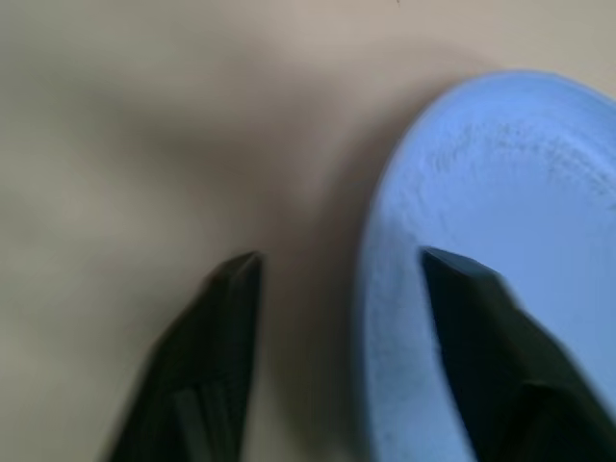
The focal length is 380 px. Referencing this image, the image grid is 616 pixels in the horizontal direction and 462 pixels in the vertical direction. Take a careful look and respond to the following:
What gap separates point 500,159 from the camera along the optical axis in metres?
0.151

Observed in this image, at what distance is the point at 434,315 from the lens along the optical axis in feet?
0.301

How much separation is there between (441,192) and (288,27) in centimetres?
8.0

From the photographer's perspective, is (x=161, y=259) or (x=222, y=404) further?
(x=161, y=259)

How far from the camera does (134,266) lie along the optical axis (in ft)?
0.323

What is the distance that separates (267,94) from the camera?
125mm

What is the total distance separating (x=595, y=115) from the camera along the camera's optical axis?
16.9cm

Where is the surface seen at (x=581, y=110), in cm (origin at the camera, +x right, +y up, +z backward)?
(12.4, 5.4, -16.7)

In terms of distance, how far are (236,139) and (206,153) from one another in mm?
11

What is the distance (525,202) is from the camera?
156mm

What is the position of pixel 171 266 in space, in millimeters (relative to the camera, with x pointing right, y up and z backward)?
(-35, -9, -101)

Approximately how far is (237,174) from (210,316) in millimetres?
56

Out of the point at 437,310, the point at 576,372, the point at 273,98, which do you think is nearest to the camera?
the point at 576,372

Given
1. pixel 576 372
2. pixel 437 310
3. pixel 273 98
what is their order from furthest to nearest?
pixel 273 98, pixel 437 310, pixel 576 372

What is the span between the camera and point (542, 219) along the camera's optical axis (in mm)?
159

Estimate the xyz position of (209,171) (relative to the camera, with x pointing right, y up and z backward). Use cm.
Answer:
(-2.8, 1.7, -11.2)

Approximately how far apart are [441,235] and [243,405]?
88 millimetres

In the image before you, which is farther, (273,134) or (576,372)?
(273,134)

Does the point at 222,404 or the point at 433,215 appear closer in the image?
the point at 222,404

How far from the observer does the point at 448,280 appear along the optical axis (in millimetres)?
86

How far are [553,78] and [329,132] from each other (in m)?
0.105

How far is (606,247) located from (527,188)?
0.182 ft

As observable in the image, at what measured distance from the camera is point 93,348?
8.9 centimetres
